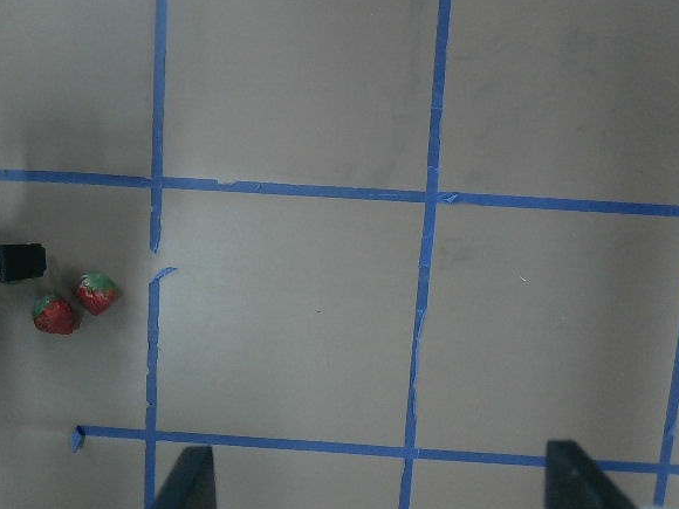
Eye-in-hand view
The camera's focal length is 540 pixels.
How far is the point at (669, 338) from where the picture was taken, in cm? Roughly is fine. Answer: 49 centimetres
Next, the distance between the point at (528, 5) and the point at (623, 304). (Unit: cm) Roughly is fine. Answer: 27 centimetres
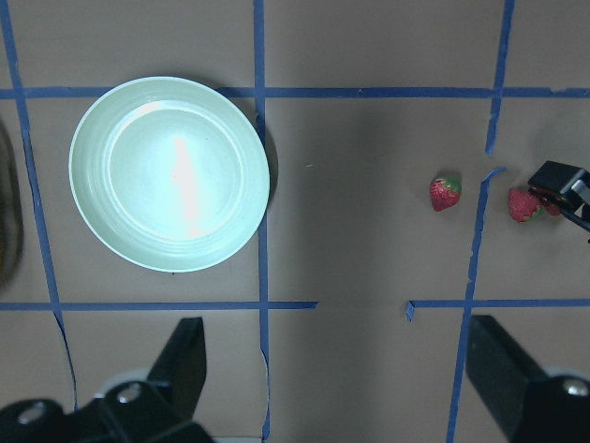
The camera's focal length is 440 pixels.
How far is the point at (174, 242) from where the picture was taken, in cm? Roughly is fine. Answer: 47 centimetres
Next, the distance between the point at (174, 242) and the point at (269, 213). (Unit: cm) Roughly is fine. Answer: 11 centimetres
